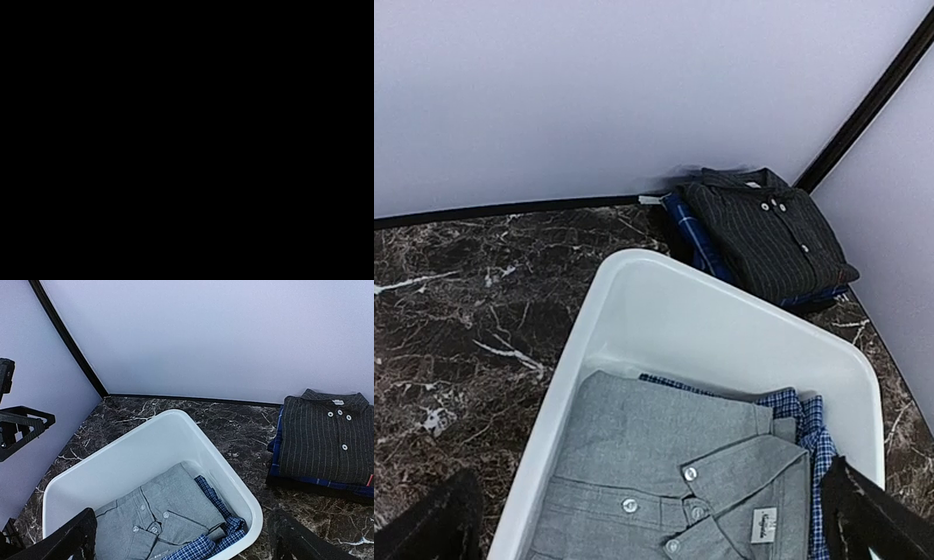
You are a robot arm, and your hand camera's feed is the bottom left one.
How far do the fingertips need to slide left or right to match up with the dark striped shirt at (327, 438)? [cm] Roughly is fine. right by 27 cm
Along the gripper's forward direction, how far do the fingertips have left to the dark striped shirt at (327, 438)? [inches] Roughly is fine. approx. 8 in
